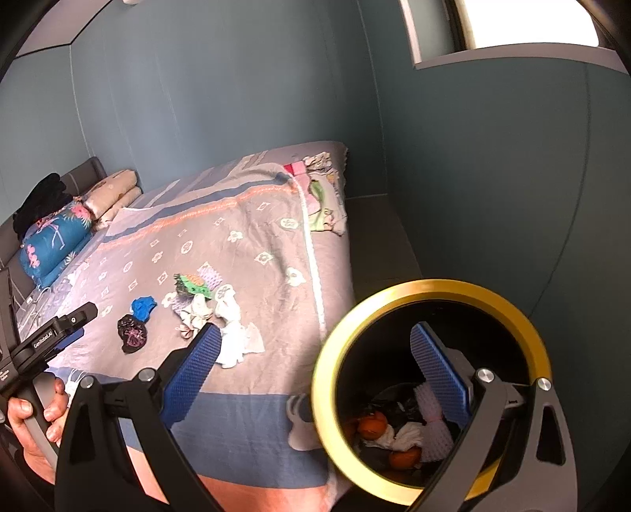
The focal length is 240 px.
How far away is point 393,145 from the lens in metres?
1.23

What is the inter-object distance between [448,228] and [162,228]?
1.01 metres

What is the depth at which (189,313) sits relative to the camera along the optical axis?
409 millimetres

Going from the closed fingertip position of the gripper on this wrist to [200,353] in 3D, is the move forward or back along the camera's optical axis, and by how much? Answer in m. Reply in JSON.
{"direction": "back", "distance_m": 0.040}

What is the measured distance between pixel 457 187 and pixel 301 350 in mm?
565

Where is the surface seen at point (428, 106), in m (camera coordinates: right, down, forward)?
(0.355, -0.472, 0.602)

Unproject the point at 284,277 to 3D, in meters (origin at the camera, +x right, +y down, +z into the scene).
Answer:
(-0.062, 0.042, 0.456)

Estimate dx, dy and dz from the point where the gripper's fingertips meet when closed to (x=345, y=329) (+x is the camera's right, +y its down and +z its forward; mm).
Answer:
(31, 49, 138)

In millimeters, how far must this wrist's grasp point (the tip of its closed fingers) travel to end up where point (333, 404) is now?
133

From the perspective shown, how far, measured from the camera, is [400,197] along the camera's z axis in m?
1.31

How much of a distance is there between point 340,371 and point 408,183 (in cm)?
105.7

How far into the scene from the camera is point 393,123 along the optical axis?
3.667ft

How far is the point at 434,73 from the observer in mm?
474

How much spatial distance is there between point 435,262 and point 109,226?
1.58 metres

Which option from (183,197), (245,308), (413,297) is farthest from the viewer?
(183,197)

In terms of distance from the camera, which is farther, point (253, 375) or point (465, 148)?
point (465, 148)

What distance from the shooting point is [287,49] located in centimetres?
113.3

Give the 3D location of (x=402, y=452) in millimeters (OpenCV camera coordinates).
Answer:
(145, 339, 291)

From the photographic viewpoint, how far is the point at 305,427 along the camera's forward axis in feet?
0.79

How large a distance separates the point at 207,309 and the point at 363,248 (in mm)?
1007

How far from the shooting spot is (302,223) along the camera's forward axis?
58.7 centimetres

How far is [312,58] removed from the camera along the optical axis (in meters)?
1.17

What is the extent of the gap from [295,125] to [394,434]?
1697 mm

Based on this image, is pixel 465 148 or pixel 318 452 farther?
pixel 465 148

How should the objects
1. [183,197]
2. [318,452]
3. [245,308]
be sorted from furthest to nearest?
1. [183,197]
2. [245,308]
3. [318,452]

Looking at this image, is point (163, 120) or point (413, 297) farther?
point (163, 120)

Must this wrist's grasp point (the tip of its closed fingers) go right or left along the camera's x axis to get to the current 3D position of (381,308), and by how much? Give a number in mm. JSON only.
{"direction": "right", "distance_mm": 79}
